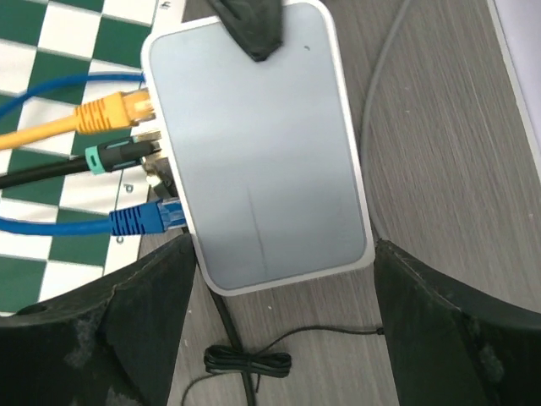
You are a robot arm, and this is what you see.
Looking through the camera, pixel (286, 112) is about 137 mm away.
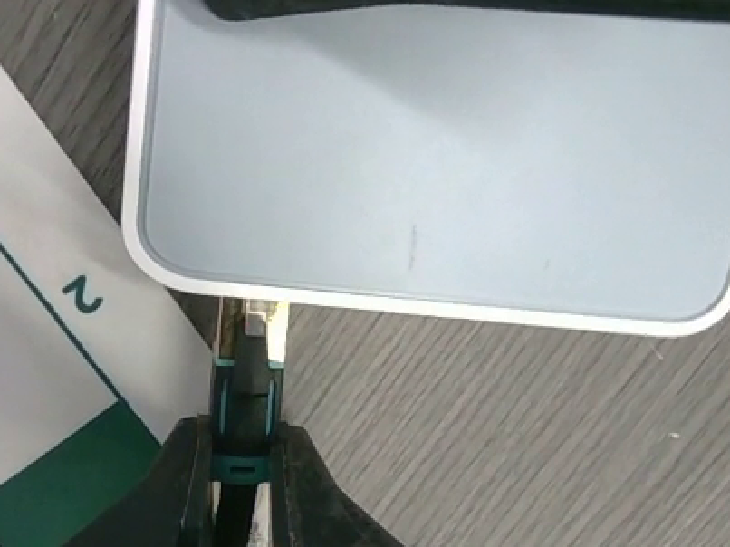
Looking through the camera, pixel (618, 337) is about 168 mm away.
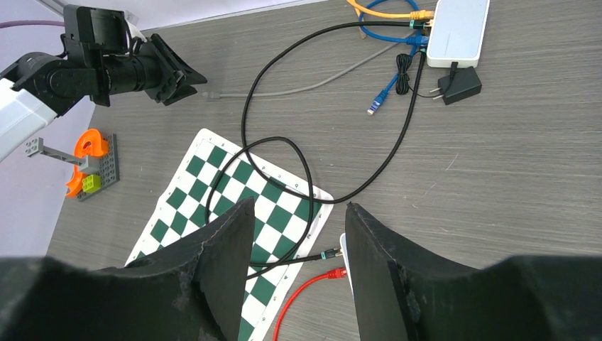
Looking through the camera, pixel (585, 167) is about 373 mm away.
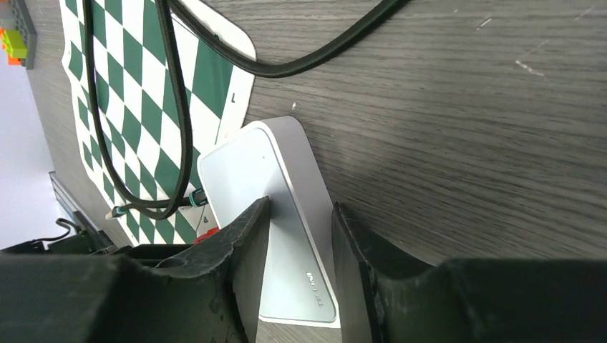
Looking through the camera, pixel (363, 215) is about 147 mm away.
